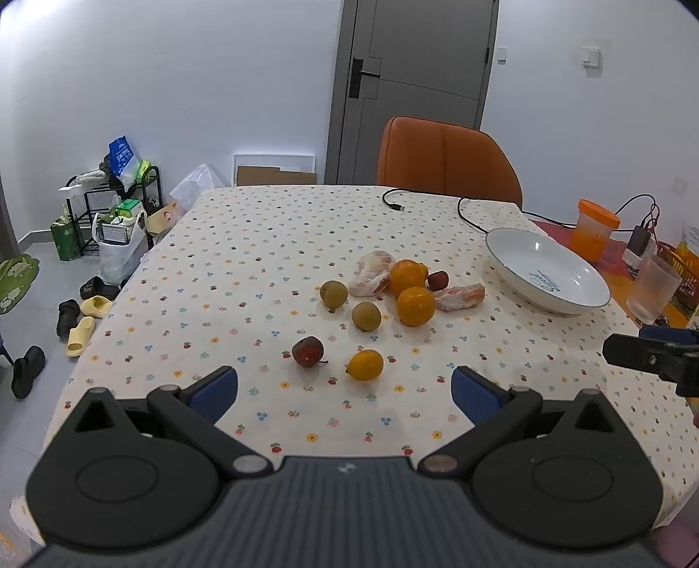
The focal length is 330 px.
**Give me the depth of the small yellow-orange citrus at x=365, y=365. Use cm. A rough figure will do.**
25 cm

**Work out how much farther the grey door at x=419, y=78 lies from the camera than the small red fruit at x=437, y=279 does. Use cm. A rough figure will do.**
113 cm

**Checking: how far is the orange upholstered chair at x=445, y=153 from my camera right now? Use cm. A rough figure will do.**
80 cm

